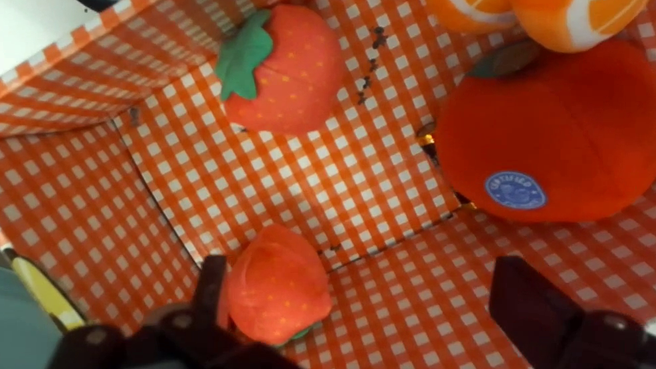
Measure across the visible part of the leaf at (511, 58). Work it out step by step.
Physical span ≈ 2.7 cm
Edge pixels: (474, 77), (538, 45)
Span in the image = sqrt((538 - 474)^2 + (77 - 45)^2) = 72 px
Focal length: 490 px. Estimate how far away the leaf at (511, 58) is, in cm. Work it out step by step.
Depth = focal length * physical span / span in the image = 490 * 2.7 / 72 = 18.4 cm
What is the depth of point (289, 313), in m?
0.222
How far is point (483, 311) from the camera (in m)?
0.204
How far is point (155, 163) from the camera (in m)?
0.253
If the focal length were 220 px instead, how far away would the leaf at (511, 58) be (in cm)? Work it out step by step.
Depth = focal length * physical span / span in the image = 220 * 2.7 / 72 = 8.2 cm
